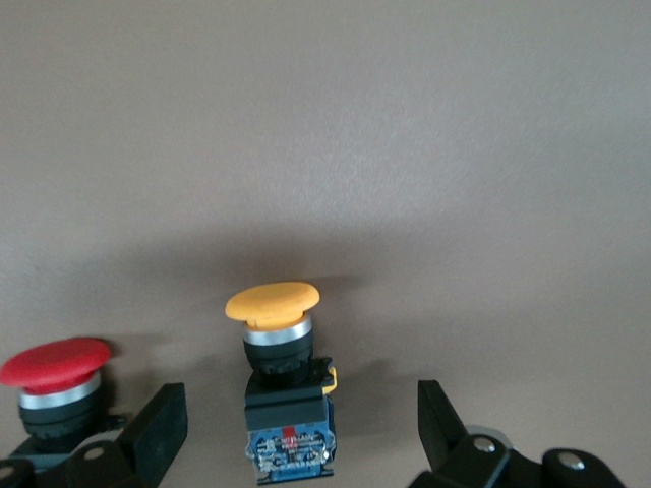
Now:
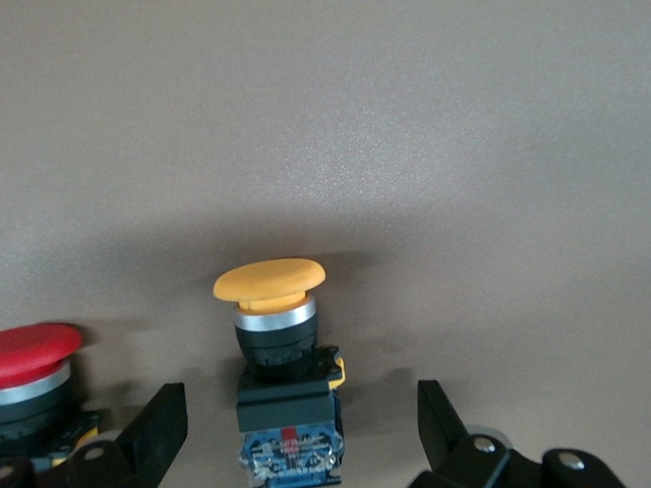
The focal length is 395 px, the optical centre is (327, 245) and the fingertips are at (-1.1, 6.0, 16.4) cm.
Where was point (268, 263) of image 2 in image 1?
[271, 286]
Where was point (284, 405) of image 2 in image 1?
[285, 408]
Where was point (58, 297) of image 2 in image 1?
[89, 315]
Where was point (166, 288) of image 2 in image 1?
[183, 306]
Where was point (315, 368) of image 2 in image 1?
[311, 376]
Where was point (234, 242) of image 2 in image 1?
[242, 263]
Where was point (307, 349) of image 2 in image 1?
[304, 360]
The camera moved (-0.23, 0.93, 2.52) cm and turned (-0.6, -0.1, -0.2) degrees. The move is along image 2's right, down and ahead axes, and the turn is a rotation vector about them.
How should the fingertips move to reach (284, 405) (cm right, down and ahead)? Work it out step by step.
Match in image 1: (285, 408)
Lens distortion: small
Corrected for the turn = (285, 408) rotated by (0.6, 0.1, 0.2) degrees = (285, 403)
Shift in y = 403 − 405 = -2 px, too small to triangulate
Depth ≈ 13.8 cm
Right of the camera = (x − centre x) × depth / focal length = (284 − 327) × 13.8 / 395 = -1.5 cm
Down from the camera = (y − centre y) × depth / focal length = (405 − 245) × 13.8 / 395 = 5.6 cm
Offset = (right, down, depth) − fingertips = (-1.5, 5.6, 13.8) − (-1.1, 6.0, 16.4) = (-0.4, -0.4, -2.6) cm
Would the fingertips close on that exact spot? maybe
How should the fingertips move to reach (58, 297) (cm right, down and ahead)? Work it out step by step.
Match in image 1: (89, 315)
Lens distortion: small
Corrected for the turn = (89, 315) rotated by (0.6, 0.1, 0.2) degrees = (90, 310)
Shift in x = 90 − 58 = 32 px
Pixels from centre = 90 − 327 = -237 px
Depth = (focal length × move right − pixels from centre × move ahead) / shift = (395 × (-0.23) − (-237) × 2.52) / 32 = (-90.85 − (-597.24)) / 32 = 506.39 / 32 = 15.8 cm
Right of the camera = (x − centre x) × depth / focal length = (58 − 327) × 15.8 / 395 = -10.8 cm
Down from the camera = (y − centre y) × depth / focal length = (297 − 245) × 15.8 / 395 = 2.1 cm
Offset = (right, down, depth) − fingertips = (-10.8, 2.1, 15.8) − (-1.1, 6.0, 16.4) = (-9.7, -3.9, -0.6) cm
Would the fingertips close on that exact spot? no
